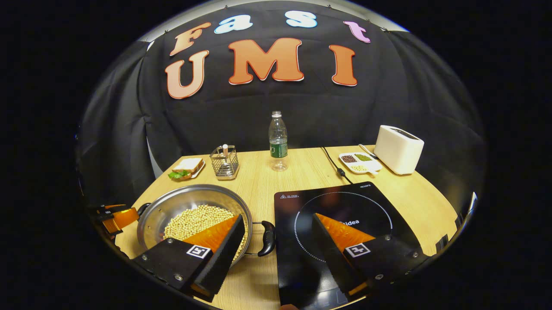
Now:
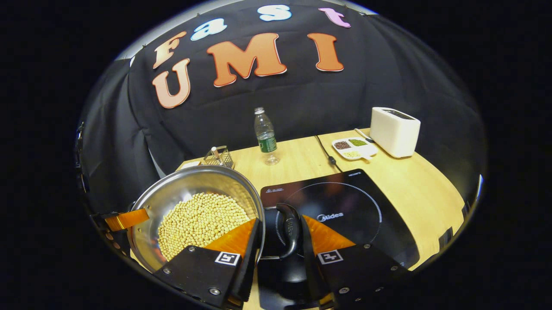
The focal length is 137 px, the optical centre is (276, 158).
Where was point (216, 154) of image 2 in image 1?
[226, 153]
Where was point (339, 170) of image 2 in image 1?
[348, 182]
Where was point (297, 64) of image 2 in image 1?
[315, 74]
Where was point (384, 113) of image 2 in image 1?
[391, 132]
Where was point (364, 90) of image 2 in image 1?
[372, 107]
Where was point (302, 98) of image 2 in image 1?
[313, 108]
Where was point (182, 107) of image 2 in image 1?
[190, 100]
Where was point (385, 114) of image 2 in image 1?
[393, 133]
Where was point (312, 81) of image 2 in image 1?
[326, 92]
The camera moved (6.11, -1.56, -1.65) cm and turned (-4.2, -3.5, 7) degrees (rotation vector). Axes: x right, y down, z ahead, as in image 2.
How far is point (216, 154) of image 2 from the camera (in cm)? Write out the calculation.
In image 1: (226, 153)
Lens distortion: small
With the camera's turn undone = (226, 153) rotated by (4.2, 3.5, -7) degrees = (234, 149)
Parallax in x = 234 - 216 = 18 px
Pixels from centre = 234 - 276 = -42 px
Depth = (focal length · move right - pixels from centre · move ahead) / parallax = (137 · 6.11 - (-42) · (-1.65)) / 18 = (837.07 - 69.3) / 18 = 767.77 / 18 = 42.7 cm
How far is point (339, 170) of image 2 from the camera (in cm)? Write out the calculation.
In image 1: (348, 182)
Lens distortion: too large to triangulate
Depth ≈ 41.0 cm
